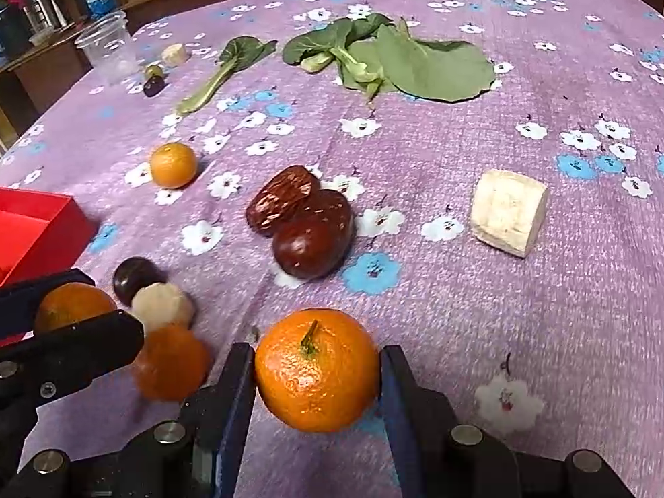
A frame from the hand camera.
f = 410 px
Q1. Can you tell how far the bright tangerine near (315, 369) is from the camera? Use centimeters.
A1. 10.3 centimeters

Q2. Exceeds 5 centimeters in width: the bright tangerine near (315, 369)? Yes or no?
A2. no

